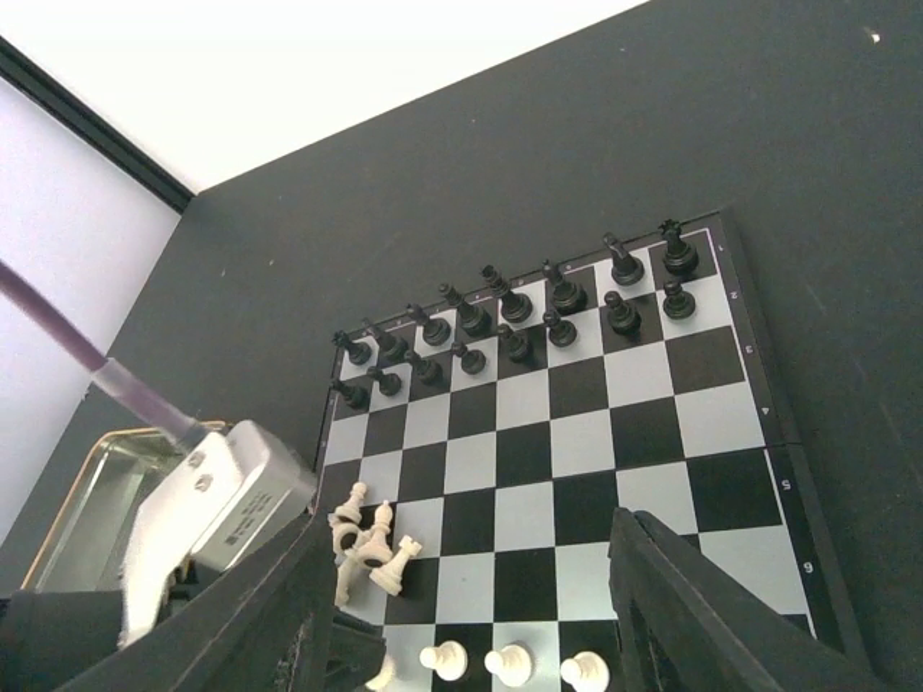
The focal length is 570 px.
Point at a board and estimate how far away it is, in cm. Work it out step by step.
Location: (505, 464)
Endpoints: (417, 539), (793, 426)
Size in the image = sqrt((793 - 417)**2 + (539 - 426)**2) = 393 px
Real size ~ 18.7 cm
Depth = focal length * real size / size in the image = 570 * 18.7 / 393 = 27.1 cm
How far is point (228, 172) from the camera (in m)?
0.832
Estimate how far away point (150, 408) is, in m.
0.198
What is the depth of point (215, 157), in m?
0.809
